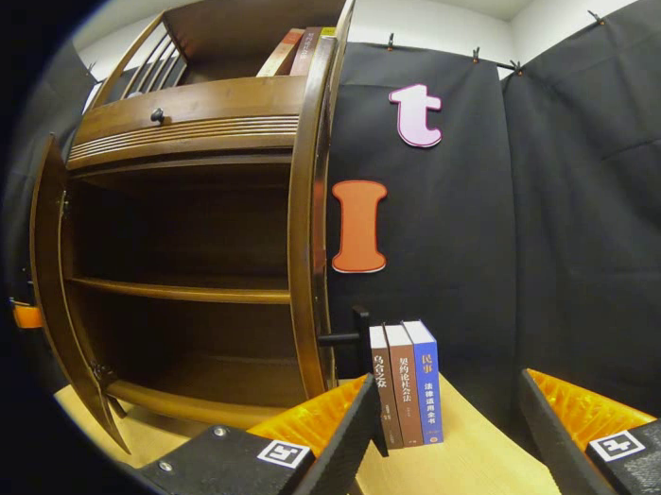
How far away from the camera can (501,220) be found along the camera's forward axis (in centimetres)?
93.9

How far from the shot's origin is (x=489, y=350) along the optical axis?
0.913 metres

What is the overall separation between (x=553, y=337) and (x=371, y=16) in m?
2.582

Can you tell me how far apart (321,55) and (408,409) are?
590 mm

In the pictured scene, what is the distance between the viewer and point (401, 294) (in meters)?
0.968

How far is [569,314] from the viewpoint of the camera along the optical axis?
0.682 metres

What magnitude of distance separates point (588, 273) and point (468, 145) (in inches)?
27.08

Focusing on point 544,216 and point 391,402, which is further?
point 544,216

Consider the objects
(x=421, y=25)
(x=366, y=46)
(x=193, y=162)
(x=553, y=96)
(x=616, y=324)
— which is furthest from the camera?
(x=421, y=25)

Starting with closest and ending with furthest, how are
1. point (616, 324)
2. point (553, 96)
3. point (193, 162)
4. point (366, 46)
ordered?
point (193, 162)
point (616, 324)
point (553, 96)
point (366, 46)

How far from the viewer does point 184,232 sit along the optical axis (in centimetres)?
82.2

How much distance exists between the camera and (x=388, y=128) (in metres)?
1.004

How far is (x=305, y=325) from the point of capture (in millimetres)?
147

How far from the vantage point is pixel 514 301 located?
0.919m

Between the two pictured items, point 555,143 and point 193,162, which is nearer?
point 193,162

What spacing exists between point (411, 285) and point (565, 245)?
534 mm

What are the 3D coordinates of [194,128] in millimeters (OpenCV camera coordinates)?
(-246, -209, 433)

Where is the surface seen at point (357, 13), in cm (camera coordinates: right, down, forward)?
(-1.9, -200.4, 167.3)

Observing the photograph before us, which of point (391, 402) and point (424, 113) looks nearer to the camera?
point (391, 402)

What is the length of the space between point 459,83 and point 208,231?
114.8cm

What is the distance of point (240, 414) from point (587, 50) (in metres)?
1.612

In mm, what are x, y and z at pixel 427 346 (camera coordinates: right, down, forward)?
(154, 193, 468)

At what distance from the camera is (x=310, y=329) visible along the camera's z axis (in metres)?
0.147
